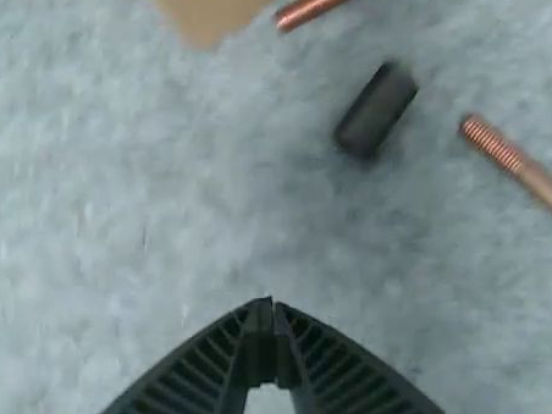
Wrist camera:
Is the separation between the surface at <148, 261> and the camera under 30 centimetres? Yes
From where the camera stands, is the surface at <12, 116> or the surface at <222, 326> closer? Between the surface at <12, 116> and the surface at <222, 326>, the lens is nearest to the surface at <222, 326>.
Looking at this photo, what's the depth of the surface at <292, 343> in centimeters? The distance between the lens and the surface at <292, 343> is 11.3 centimetres.
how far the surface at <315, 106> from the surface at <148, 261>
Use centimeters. Straight-line distance, the surface at <315, 106> to the surface at <148, 261>: 9.3 centimetres.
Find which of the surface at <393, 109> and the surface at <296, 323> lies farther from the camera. Between the surface at <393, 109> and the surface at <296, 323>, the more distant from the lens is the surface at <393, 109>.
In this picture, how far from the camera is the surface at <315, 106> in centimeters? Along the camera's viewing axis, the surface at <315, 106> is 22.7 centimetres out.
